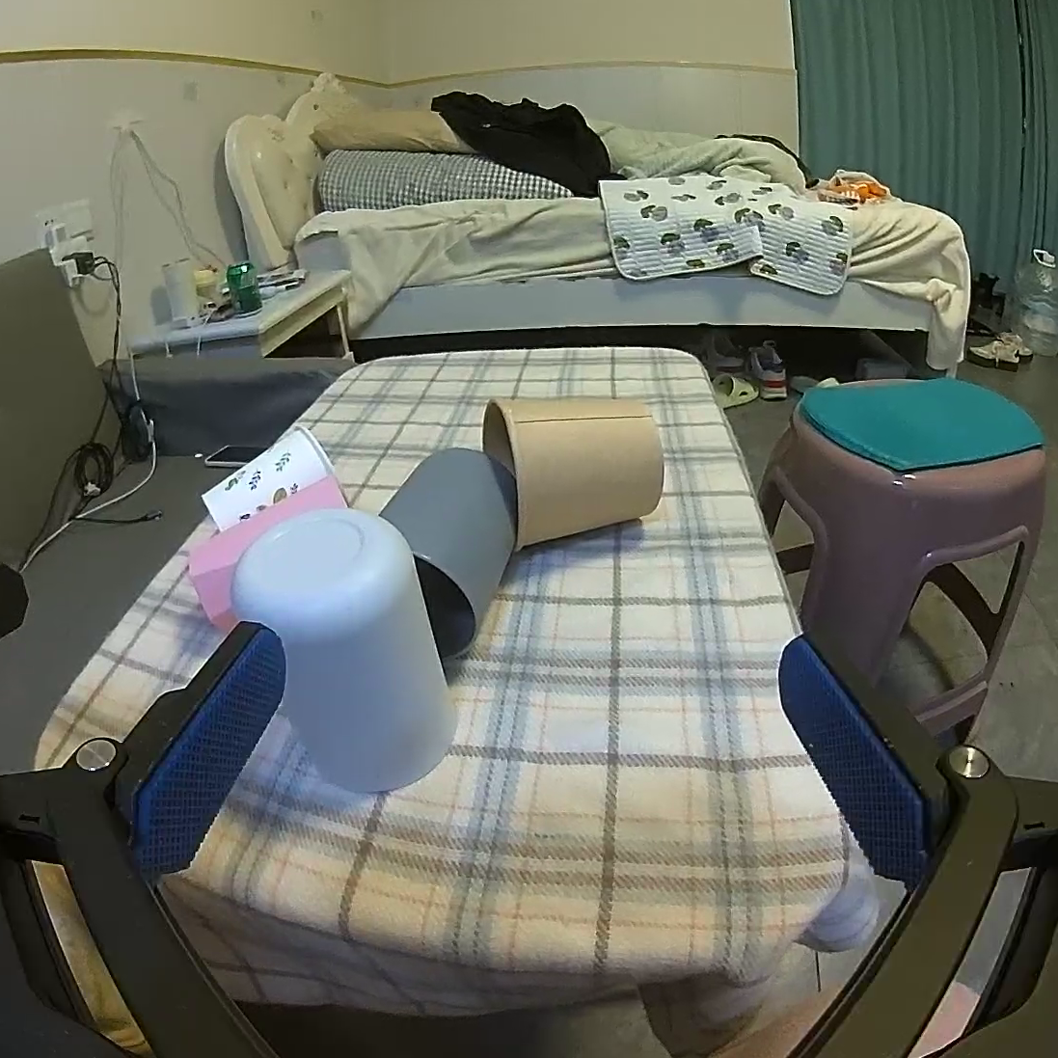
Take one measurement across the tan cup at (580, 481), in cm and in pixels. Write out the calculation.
Actual span ≈ 7.4 cm
Opposite edges: (560, 399), (592, 528)
Span in pixels = sqrt((592 - 560)^2 + (528 - 399)^2) = 133 px
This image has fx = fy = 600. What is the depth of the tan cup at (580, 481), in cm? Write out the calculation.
Depth = focal length * actual span / span in pixels = 600 * 7.4 / 133 = 33.4 cm
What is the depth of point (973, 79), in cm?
211.8
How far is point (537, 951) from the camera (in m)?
0.150
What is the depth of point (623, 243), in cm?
144.3
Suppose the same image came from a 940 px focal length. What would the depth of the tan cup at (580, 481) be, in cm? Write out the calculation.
Depth = focal length * actual span / span in pixels = 940 * 7.4 / 133 = 52.3 cm
